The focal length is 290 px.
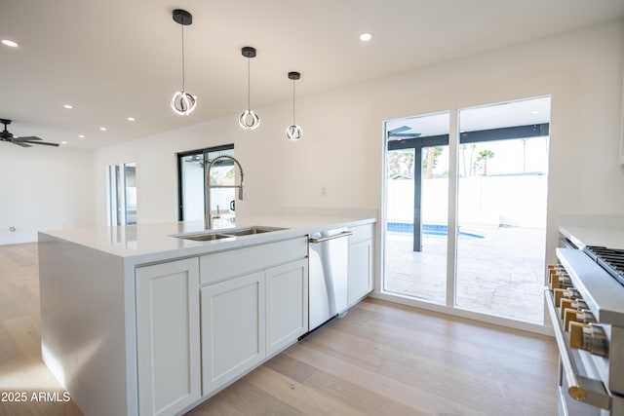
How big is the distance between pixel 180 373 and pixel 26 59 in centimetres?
323

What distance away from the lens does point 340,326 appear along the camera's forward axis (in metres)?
2.62

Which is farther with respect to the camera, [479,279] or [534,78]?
[479,279]

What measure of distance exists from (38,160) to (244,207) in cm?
637

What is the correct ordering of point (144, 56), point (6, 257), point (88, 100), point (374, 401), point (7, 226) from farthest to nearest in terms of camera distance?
1. point (7, 226)
2. point (6, 257)
3. point (88, 100)
4. point (144, 56)
5. point (374, 401)

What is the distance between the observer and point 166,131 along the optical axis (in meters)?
5.68

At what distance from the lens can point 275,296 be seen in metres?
1.98

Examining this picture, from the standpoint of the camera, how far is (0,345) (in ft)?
7.52

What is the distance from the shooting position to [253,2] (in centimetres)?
196

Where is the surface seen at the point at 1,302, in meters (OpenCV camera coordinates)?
(-3.35, 1.02, 3.17)

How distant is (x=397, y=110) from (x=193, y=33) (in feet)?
6.65

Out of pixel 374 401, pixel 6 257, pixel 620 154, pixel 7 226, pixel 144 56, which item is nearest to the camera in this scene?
pixel 374 401

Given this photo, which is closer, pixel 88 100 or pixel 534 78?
pixel 534 78

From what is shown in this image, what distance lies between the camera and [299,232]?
7.12ft

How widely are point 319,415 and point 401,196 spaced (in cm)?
237

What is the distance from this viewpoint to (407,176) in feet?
10.9

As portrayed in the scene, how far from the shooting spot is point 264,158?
14.0 feet

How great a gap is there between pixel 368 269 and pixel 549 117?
2094 mm

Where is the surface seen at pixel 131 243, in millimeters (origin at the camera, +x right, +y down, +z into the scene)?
(-920, 179, 1496)

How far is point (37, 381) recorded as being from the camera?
184 cm

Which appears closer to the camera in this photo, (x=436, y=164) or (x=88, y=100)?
(x=436, y=164)

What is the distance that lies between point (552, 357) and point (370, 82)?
9.58 ft

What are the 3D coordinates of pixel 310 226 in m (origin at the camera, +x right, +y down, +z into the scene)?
(-0.01, 0.15, 2.35)
